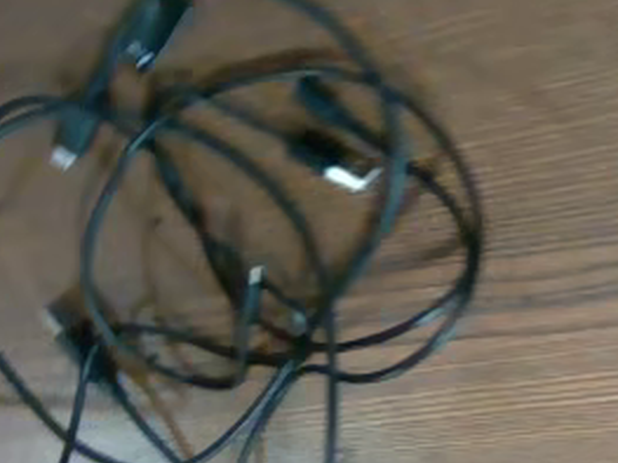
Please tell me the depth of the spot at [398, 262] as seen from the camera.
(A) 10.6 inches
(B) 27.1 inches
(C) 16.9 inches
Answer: A
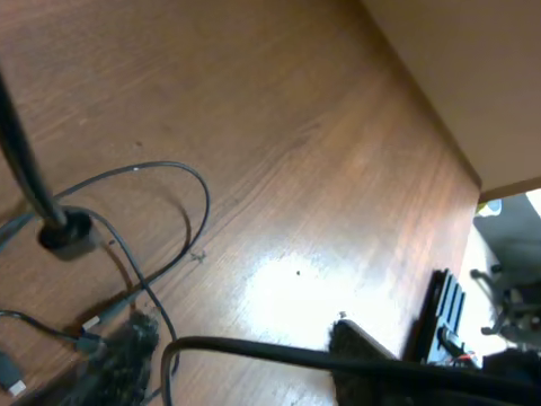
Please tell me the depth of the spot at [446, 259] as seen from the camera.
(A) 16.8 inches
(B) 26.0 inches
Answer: B
